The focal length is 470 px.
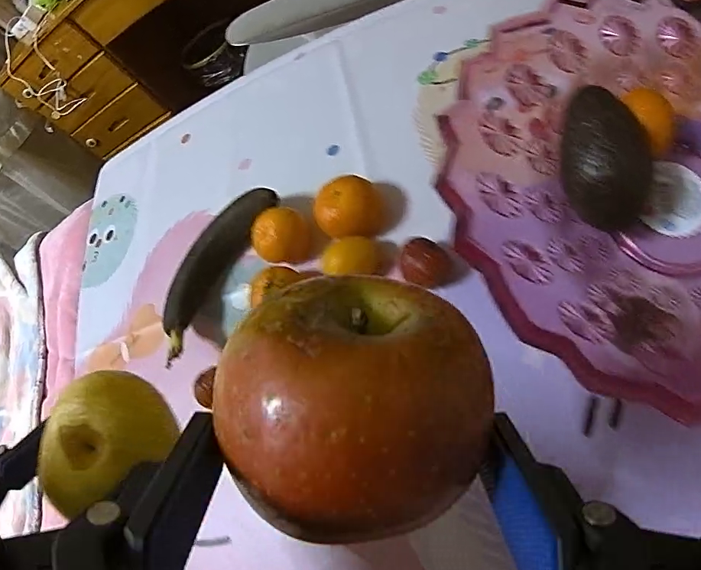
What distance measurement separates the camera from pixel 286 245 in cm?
32.0

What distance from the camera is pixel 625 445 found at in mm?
206

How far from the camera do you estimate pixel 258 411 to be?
8.7 cm

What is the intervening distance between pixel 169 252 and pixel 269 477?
1.194ft

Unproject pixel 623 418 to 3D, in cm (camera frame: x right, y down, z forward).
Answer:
(14.6, 7.0, 21.2)

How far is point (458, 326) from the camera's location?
0.100 meters

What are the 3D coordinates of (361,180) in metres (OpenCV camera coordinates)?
(0.008, -0.070, 0.308)

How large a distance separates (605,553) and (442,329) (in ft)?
0.185

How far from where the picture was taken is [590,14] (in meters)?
0.243

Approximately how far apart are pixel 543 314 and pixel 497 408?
0.076 metres

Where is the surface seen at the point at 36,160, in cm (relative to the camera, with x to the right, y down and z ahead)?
(-102.9, -41.6, 124.4)

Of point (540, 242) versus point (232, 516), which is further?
point (232, 516)

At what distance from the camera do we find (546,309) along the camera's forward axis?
0.648ft

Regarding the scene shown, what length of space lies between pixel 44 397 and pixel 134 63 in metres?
1.003

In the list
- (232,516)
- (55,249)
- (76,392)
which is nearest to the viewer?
(76,392)

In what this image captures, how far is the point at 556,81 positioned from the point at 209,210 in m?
0.304

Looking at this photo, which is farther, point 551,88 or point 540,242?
point 551,88

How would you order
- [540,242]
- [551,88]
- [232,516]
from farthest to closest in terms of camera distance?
[232,516]
[551,88]
[540,242]

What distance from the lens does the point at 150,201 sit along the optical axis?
1.485 ft

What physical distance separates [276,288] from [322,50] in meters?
0.270

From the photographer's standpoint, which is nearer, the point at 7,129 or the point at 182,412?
the point at 182,412

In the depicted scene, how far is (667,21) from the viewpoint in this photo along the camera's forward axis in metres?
0.223

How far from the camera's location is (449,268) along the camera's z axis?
0.920 feet
